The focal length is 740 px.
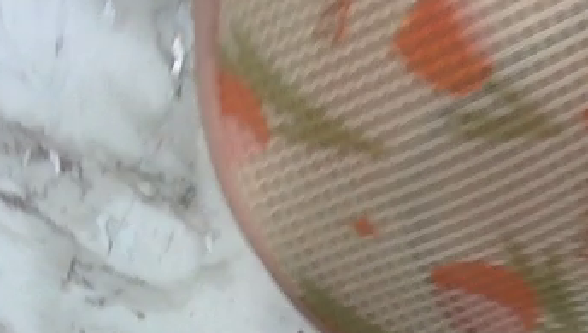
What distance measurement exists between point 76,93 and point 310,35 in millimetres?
98

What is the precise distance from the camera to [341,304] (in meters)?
0.175

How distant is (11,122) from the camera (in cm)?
24.2

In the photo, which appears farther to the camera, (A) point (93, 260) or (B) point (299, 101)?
(A) point (93, 260)

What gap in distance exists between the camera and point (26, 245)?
0.820 feet

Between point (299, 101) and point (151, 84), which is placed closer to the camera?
point (299, 101)

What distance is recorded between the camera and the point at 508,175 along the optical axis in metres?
0.155

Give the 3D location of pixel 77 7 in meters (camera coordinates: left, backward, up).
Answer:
(0.061, -0.226, 0.044)

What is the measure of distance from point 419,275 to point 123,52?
11.2cm

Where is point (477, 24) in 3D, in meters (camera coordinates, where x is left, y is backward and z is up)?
(-0.037, -0.151, 0.028)

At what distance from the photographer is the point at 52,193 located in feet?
0.795

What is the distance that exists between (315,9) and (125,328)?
0.135 m

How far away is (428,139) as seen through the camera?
0.159 meters

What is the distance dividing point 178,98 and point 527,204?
109mm

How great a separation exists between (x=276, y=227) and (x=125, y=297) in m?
0.089

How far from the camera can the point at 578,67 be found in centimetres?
14.7

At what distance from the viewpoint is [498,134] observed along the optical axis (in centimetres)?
15.4

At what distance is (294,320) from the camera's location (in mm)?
225

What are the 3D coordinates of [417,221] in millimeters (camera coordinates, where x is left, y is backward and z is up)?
(-28, -164, -12)

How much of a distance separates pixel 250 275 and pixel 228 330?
0.021 m
